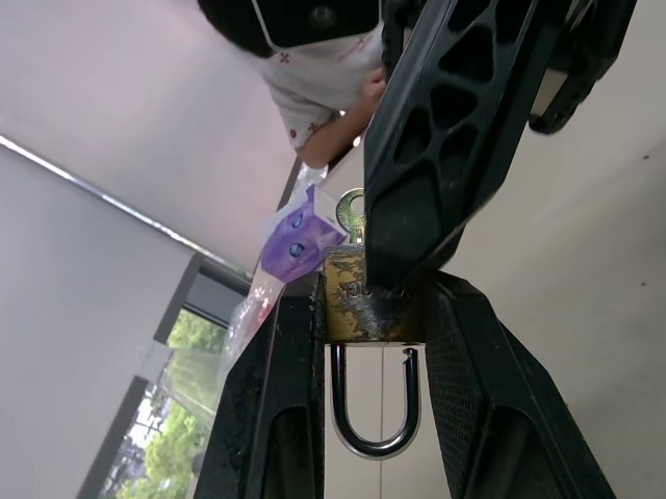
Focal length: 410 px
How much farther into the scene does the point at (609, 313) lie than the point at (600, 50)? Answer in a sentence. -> In this image, the point at (609, 313) is behind the point at (600, 50) by roughly 10.5 cm.
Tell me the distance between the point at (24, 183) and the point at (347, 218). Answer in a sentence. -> A straight line from the point at (24, 183) to the point at (347, 218) would be 104.3 cm long.
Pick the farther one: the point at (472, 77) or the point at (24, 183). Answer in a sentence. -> As for the point at (472, 77) and the point at (24, 183), the farther away is the point at (24, 183).
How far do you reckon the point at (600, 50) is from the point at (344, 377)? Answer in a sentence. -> The straight-line distance between the point at (600, 50) and the point at (344, 377) is 9.9 cm.
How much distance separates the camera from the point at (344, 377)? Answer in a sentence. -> In this image, the depth of the point at (344, 377) is roughly 9.6 cm.
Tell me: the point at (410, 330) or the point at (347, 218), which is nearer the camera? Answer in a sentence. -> Checking the point at (410, 330) against the point at (347, 218), the one with less depth is the point at (410, 330).
